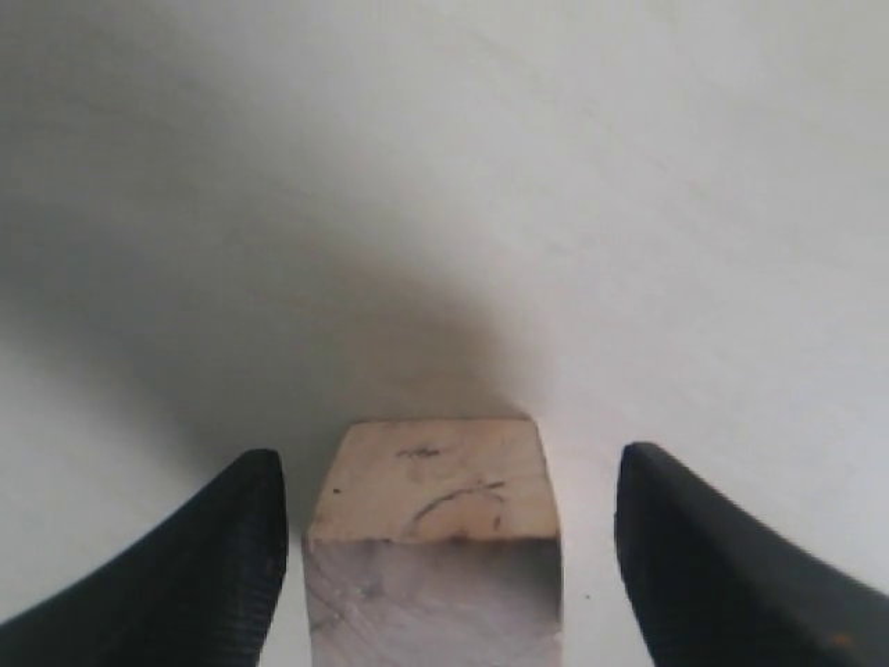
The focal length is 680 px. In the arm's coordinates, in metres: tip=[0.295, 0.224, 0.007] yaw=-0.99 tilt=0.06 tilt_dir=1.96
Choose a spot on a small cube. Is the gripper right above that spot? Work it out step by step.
Small cube: pixel (434, 521)
Going straight down, the gripper lands at: (450, 499)
Gap right in the picture ≈ -0.003 m
Gap up in the picture ≈ 0.005 m, after correcting for the viewing angle (in raw pixels, the point is below the landing spot)
Picture right, in the arm's axes = (cos(yaw), sin(yaw)) = (cos(-0.99), sin(-0.99)) = (0.549, -0.836)
Picture up, in the arm's axes = (-sin(yaw), cos(yaw)) = (0.836, 0.549)
Move = gap right × picture right + gap up × picture up = -0.003 × (0.549, -0.836) + 0.005 × (0.836, 0.549) = (0.003, 0.005) m
Goal = tip + move = (0.295, 0.224) + (0.003, 0.005) = (0.298, 0.229) m
Distance to move = √(0.003² + 0.005²) = 0.006 m
Lined up (within 0.02 m)? 0.006 < 0.02, so yes
